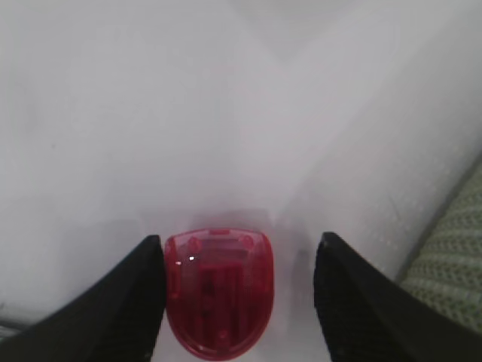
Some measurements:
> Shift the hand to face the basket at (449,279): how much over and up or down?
6.8cm to the right; 1.0cm down
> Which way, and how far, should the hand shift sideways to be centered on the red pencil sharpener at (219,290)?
0.7cm to the left
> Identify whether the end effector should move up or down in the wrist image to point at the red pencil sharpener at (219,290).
down
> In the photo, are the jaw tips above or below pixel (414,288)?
above
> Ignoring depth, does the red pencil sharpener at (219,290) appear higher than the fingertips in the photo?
no
